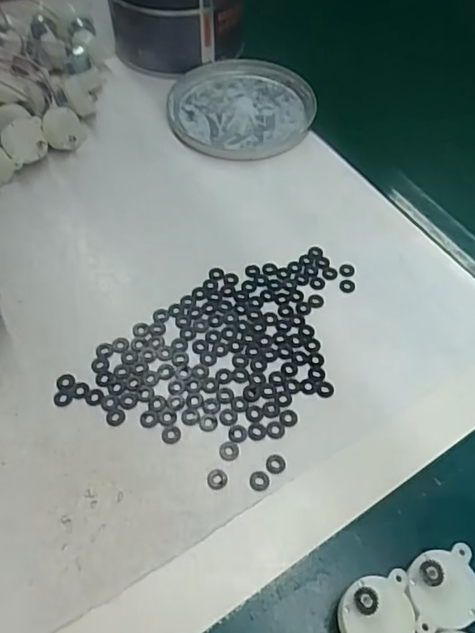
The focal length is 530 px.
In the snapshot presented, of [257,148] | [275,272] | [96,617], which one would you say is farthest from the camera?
[257,148]

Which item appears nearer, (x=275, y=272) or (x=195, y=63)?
(x=275, y=272)

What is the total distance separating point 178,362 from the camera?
33.5 centimetres

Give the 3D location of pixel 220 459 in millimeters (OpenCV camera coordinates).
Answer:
(-9, 79, 300)

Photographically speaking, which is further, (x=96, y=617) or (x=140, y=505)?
(x=140, y=505)

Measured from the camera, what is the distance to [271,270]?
1.235 feet

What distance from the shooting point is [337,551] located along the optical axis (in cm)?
27.5

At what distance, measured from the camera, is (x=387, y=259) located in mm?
381

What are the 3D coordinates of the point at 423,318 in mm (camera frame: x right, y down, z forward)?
(125, 1, 355)

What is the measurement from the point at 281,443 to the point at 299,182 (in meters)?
0.216

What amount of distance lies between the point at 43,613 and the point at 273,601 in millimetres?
108

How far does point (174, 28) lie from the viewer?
466 mm

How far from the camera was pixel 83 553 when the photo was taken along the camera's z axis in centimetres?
27.3

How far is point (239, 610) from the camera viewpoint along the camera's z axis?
0.852 feet

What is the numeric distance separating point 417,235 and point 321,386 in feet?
0.488

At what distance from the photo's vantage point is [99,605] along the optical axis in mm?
260

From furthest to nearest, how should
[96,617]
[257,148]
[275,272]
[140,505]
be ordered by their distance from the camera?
[257,148] > [275,272] > [140,505] > [96,617]

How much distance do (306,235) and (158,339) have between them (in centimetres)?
13.4

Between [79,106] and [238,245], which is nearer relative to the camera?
[238,245]

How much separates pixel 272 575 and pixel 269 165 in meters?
0.305

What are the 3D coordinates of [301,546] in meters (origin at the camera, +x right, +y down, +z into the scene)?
(0.033, 0.118, 0.275)

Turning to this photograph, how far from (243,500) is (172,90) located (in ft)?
1.194

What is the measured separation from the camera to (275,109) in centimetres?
48.4
